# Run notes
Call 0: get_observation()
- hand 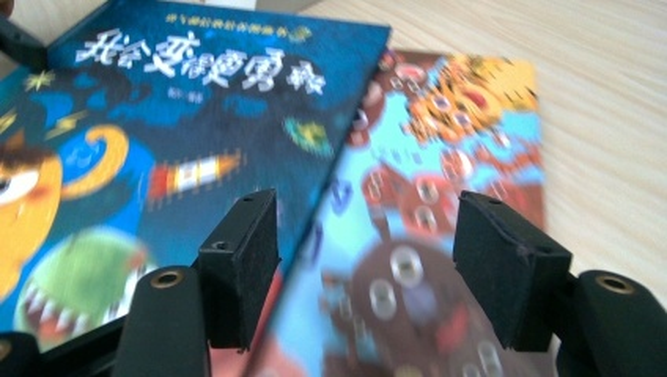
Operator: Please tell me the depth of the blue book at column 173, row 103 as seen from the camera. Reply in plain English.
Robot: Estimated at 184 millimeters.
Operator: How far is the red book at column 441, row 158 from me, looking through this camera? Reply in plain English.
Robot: Roughly 161 millimeters.
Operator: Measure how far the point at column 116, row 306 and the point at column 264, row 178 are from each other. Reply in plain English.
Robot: roughly 71 millimeters
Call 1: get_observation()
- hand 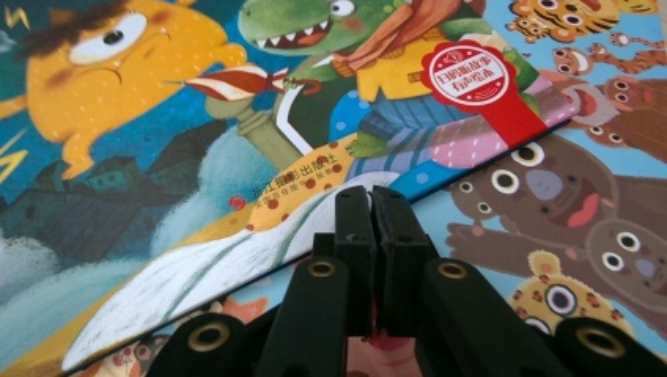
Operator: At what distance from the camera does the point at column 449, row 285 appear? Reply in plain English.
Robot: Maybe 60 millimeters.
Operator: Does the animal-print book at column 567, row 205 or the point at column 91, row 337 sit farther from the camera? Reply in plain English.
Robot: The animal-print book at column 567, row 205 is the more distant one.
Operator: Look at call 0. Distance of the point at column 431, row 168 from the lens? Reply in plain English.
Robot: Maybe 158 millimeters.
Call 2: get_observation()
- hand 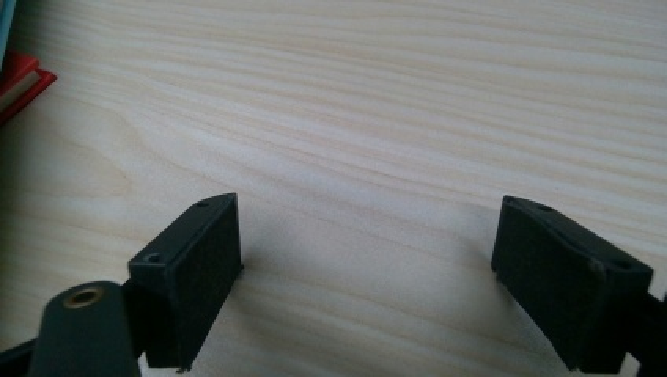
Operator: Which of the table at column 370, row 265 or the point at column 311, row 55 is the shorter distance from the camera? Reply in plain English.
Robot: The table at column 370, row 265 sits closer.
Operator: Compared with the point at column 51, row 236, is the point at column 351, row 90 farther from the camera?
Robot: Yes.
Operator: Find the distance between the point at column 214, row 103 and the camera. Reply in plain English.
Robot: Estimated at 135 millimeters.
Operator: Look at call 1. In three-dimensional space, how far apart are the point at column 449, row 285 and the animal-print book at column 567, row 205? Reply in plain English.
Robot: It's about 80 millimeters.
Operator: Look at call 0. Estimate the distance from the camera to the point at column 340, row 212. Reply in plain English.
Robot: The depth is 149 millimeters.
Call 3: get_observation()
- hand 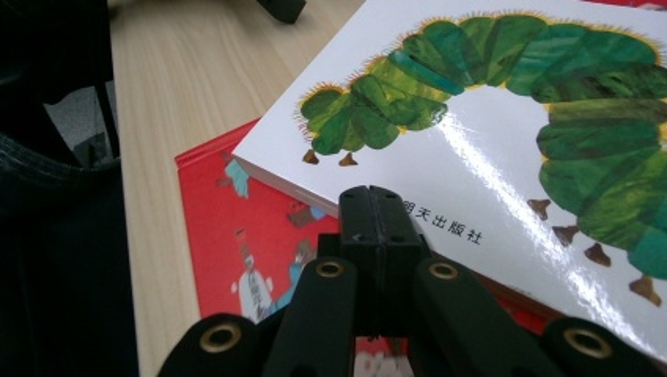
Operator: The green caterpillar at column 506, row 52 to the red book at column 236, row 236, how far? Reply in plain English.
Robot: I'd say 130 millimeters.
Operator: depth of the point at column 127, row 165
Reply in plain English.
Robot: 181 millimeters, roughly.
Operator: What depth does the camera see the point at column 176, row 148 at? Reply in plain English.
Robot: It's about 181 millimeters away.
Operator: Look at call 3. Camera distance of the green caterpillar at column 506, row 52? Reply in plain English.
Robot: Roughly 137 millimeters.
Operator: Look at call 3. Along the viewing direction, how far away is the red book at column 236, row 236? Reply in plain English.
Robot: Around 133 millimeters.
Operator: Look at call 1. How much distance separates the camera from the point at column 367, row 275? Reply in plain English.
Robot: The camera is 69 millimeters from the point at column 367, row 275.
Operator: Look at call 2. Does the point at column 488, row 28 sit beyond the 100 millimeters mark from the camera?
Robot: Yes.
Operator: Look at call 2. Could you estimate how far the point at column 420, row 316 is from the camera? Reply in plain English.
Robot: 95 millimeters from the camera.
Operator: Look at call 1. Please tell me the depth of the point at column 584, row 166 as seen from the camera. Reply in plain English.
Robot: About 121 millimeters from the camera.
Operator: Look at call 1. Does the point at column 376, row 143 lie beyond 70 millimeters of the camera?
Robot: Yes.
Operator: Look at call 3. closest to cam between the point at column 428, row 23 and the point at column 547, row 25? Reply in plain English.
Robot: Going with the point at column 547, row 25.
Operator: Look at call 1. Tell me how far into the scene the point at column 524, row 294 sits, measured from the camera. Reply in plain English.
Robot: Around 101 millimeters.
